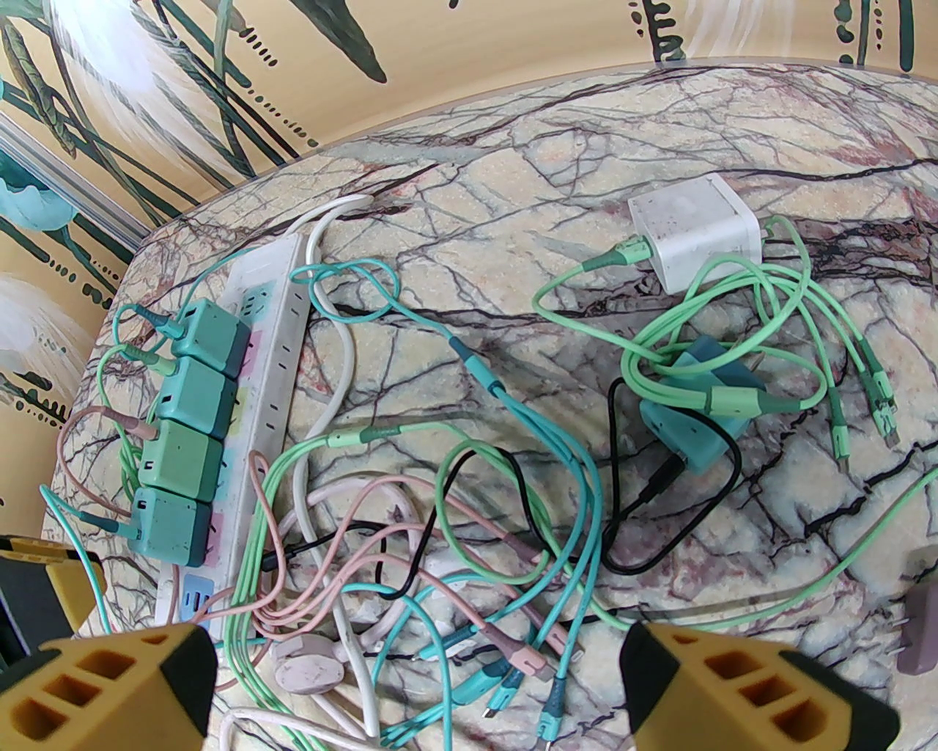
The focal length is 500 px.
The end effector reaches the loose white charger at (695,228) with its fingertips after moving 0.123 m to the right, 0.059 m up and 0.144 m forward.
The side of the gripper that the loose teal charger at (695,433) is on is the right.
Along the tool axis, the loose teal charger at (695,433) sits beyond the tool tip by 0.085 m.
